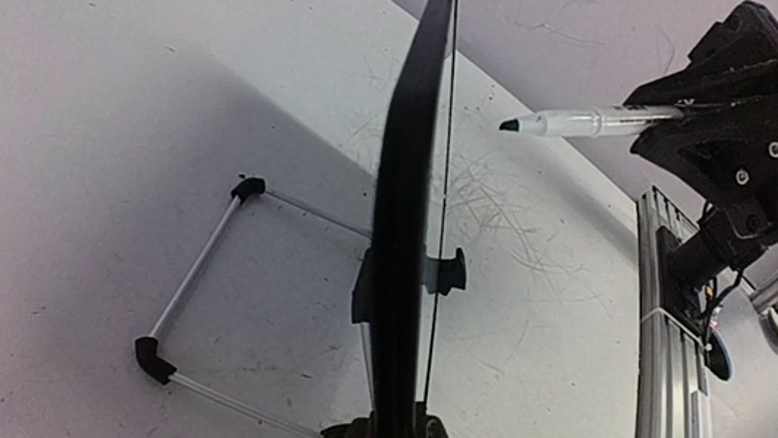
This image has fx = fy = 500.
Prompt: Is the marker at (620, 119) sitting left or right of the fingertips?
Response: right

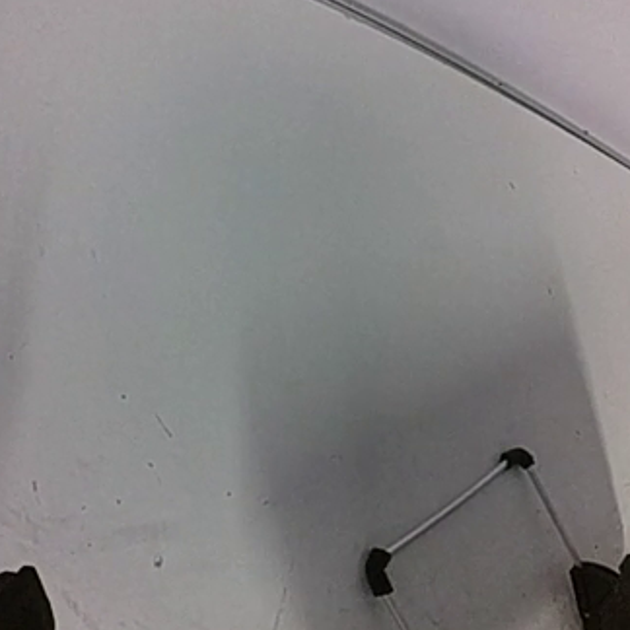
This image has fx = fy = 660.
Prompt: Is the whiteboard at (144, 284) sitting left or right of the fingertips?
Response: left

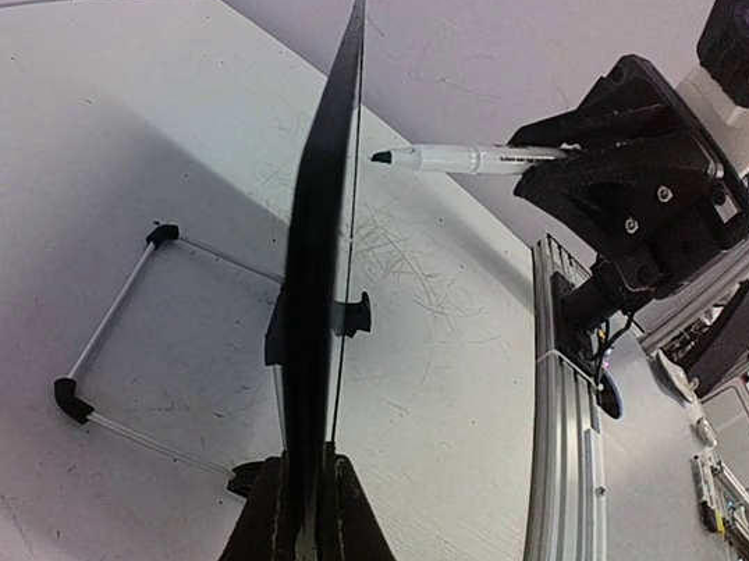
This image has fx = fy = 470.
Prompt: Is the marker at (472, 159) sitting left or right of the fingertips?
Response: right

